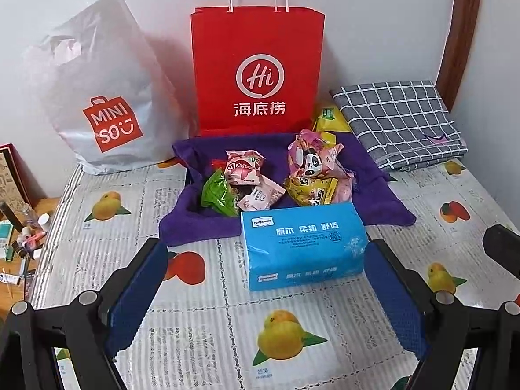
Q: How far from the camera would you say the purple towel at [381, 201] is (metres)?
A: Maybe 0.406 metres.
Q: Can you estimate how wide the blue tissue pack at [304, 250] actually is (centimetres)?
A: I'd say 9.9 centimetres.
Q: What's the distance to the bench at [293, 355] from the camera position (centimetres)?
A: 24.8 centimetres, roughly.
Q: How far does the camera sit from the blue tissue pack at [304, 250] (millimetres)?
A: 301 millimetres.
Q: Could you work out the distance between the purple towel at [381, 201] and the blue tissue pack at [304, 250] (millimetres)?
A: 181 millimetres or so.
